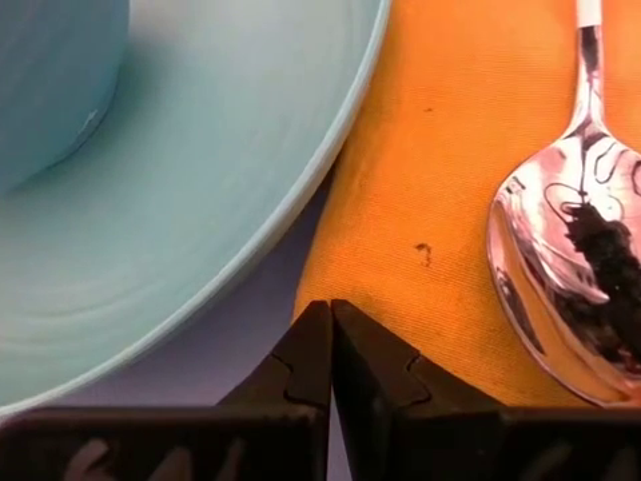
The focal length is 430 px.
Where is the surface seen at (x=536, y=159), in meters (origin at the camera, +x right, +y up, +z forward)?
(0.049, 0.018, 0.103)

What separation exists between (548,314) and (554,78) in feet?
0.197

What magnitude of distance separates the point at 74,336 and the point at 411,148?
0.115 metres

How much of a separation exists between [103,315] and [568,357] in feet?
0.403

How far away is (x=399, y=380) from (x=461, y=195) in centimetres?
5.8

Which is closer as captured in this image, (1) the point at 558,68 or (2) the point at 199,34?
(1) the point at 558,68

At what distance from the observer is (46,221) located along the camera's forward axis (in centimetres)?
14.8

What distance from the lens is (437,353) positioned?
9.8 cm

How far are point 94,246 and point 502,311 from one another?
12.4 centimetres

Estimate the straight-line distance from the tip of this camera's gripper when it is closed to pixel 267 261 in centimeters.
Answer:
3.1

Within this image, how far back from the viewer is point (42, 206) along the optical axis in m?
0.150

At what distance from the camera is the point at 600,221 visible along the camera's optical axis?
9.5cm

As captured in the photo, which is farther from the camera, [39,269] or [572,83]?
[39,269]

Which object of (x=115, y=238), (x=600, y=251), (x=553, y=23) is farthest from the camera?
(x=115, y=238)

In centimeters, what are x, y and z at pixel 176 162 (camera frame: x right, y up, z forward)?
(-4.8, 2.6, 14.2)

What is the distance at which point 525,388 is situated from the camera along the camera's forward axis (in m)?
0.094

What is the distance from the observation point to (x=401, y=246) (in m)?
0.107

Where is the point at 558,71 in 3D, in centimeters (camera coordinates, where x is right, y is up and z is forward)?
(5.9, 4.2, 11.3)

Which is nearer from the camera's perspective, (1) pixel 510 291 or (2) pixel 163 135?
(1) pixel 510 291

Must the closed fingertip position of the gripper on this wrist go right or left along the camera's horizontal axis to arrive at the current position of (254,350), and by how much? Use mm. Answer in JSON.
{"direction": "left", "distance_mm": 20}

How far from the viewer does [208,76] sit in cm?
14.9

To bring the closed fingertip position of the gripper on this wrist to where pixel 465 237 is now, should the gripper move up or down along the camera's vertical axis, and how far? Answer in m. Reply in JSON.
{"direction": "up", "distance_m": 0.020}

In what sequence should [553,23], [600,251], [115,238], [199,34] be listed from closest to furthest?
[600,251] → [553,23] → [115,238] → [199,34]

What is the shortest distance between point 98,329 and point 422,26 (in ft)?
0.433

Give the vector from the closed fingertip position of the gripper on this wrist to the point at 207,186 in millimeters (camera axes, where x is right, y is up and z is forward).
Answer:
(-37, 36, 26)

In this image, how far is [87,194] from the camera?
0.483ft

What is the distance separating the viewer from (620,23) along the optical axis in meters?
0.113
